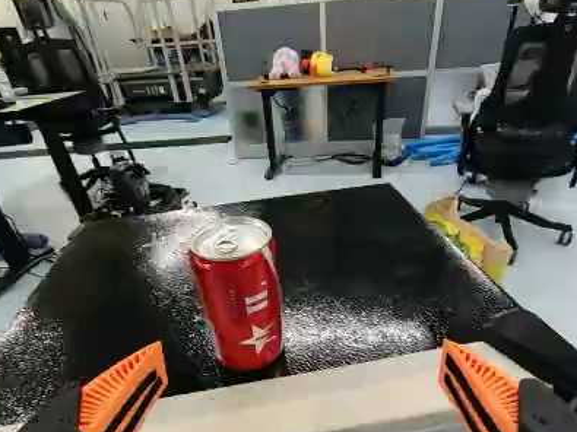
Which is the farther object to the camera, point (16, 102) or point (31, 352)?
point (16, 102)

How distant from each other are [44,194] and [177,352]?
353.1 centimetres

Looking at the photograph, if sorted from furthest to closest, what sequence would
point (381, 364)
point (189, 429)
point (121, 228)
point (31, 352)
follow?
point (121, 228) → point (31, 352) → point (381, 364) → point (189, 429)

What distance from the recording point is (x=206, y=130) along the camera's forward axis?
4.710 m

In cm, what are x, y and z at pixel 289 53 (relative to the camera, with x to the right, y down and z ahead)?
(1.4, -117.3, 279.7)

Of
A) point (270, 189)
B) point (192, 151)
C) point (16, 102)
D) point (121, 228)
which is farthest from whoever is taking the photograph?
point (192, 151)

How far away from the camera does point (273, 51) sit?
307.5cm

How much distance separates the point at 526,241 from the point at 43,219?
3208 millimetres

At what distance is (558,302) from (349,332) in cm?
156.9

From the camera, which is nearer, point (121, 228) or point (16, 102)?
point (121, 228)

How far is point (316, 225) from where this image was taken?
0.462 metres

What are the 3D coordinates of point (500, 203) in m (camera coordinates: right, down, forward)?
(1.121, -0.061, 1.850)

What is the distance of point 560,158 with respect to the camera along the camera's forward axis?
63.45 inches

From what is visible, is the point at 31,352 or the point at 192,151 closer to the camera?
the point at 31,352

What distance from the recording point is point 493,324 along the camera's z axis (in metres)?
0.261

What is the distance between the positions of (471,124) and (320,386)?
184.1 centimetres

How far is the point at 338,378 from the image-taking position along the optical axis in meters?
0.238

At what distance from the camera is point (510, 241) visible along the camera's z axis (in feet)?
5.708

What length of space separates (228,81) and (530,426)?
3404mm

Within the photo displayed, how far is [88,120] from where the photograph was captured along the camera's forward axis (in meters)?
2.701

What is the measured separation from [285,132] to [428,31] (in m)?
1.346

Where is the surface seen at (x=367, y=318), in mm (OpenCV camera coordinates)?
(69, 91, 296)

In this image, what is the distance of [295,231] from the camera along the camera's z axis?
45.2 cm
